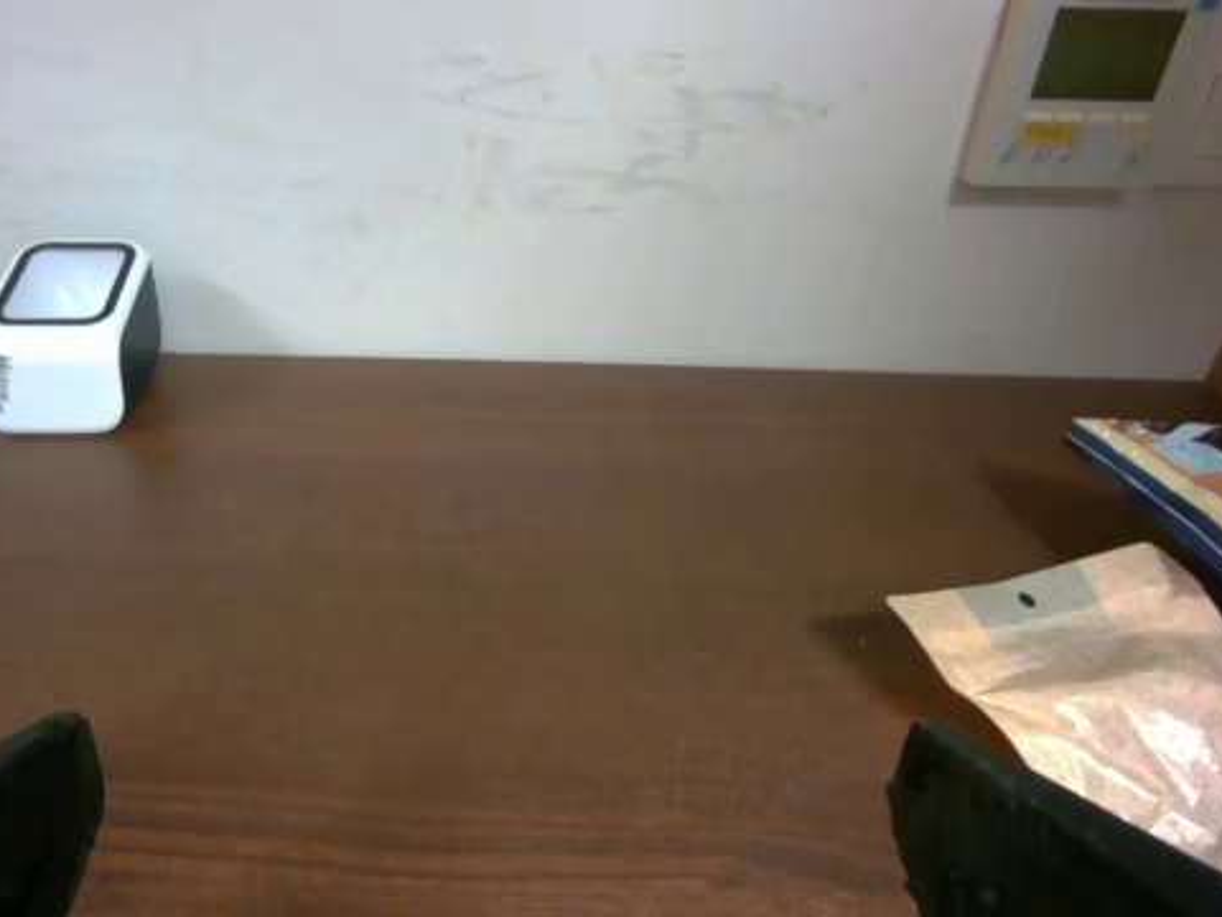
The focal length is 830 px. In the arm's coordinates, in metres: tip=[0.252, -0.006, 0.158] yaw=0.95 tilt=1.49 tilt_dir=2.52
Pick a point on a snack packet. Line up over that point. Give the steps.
Snack packet: at (1218, 475)
Going straight down, the gripper lands: below the picture
Gap right in the picture ≈ 0.325 m
Gap up in the picture ≈ 0.254 m
Picture right, in the arm's axes = (cos(yaw), sin(yaw)) = (cos(0.95), sin(0.95)) = (0.582, 0.813)
Picture up, in the arm's axes = (-sin(yaw), cos(yaw)) = (-0.813, 0.582)
Move = gap right · picture right + gap up · picture up = 0.325 · (0.582, 0.813) + 0.254 · (-0.813, 0.582) = (-0.017, 0.412) m
Goal = tip + move = (0.252, -0.006) + (-0.017, 0.412) = (0.235, 0.406) m
Distance to move = √((-0.017)² + 0.412²) = 0.412 m
Lined up to begin with (within 0.02 m)? 0.412 ≥ 0.02, so no
